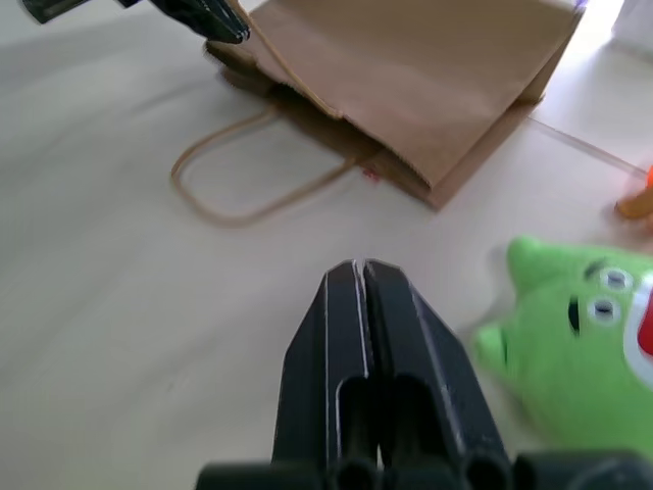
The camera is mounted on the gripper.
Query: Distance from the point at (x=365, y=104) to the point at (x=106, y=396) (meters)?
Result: 0.212m
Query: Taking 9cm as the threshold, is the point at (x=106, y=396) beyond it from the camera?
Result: yes
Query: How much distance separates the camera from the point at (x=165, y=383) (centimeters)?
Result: 16.7cm
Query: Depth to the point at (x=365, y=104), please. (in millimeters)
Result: 255mm
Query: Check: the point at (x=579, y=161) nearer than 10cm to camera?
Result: no
